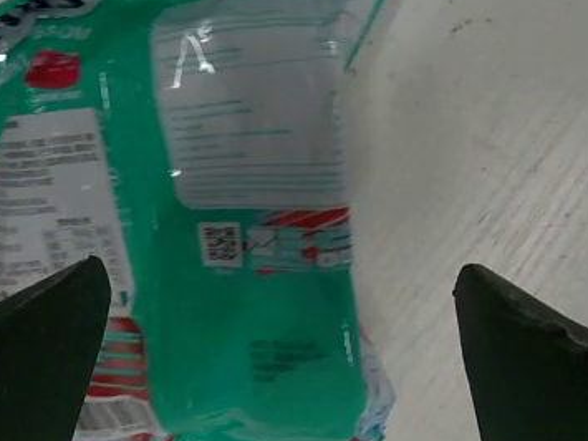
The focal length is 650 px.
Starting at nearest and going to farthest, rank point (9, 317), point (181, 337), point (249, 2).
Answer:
point (9, 317)
point (249, 2)
point (181, 337)

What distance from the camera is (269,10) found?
14.9cm

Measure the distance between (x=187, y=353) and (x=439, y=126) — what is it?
97mm

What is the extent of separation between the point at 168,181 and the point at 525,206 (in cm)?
10.7

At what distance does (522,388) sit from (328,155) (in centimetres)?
7.0

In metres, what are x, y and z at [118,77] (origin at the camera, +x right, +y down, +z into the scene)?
(-0.044, -0.036, 0.161)

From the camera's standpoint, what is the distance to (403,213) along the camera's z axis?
7.78 inches

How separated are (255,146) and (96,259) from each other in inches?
1.80

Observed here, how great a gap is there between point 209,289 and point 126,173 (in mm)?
37

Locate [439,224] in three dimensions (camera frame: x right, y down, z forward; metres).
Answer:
(0.045, 0.001, 0.198)

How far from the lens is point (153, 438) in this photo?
0.198 m

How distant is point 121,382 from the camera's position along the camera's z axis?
0.615 ft

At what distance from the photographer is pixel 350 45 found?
15.2 cm

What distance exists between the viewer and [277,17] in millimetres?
149

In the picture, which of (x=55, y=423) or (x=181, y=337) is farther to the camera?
(x=181, y=337)

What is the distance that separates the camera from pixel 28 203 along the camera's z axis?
0.583ft

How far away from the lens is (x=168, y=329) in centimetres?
17.9

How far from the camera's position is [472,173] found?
194 mm

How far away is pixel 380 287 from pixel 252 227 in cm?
5.8

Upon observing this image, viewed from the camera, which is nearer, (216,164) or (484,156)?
(216,164)

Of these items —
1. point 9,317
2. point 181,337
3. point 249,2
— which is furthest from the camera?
point 181,337

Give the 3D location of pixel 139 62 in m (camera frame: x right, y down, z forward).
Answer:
(-0.038, -0.039, 0.159)

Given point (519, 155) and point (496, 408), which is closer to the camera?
point (496, 408)
